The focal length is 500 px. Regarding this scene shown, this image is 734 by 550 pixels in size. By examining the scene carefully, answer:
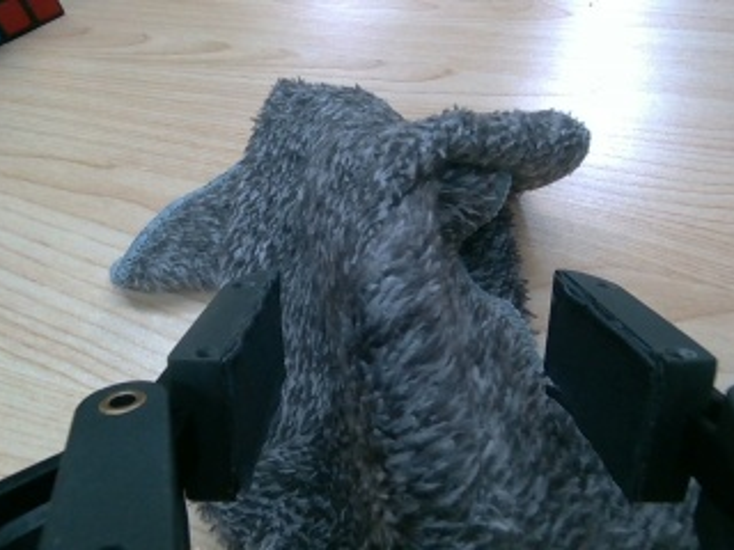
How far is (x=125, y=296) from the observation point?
0.547 ft

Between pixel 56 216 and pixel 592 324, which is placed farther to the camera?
pixel 56 216

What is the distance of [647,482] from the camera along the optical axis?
70 mm

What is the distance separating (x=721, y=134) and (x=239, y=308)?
19.7 centimetres

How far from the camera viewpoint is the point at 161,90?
0.782ft

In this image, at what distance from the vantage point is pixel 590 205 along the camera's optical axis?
172 mm

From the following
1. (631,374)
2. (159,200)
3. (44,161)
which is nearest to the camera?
(631,374)

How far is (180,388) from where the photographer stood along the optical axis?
0.227 ft

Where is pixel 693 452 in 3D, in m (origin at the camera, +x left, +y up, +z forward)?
(-0.046, -0.025, 0.068)

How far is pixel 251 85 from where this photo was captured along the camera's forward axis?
0.234 metres

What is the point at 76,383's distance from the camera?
0.149 metres

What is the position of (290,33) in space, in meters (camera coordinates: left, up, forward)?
(0.040, 0.126, 0.260)

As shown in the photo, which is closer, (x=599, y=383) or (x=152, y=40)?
(x=599, y=383)

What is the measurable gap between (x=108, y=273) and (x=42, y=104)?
127 millimetres

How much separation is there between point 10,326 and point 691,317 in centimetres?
21.3

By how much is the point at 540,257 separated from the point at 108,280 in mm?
145

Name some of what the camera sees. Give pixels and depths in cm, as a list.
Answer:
- fuzzy grey cloth (395, 285): 8.0 cm

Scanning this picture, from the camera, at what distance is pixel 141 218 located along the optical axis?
0.618ft
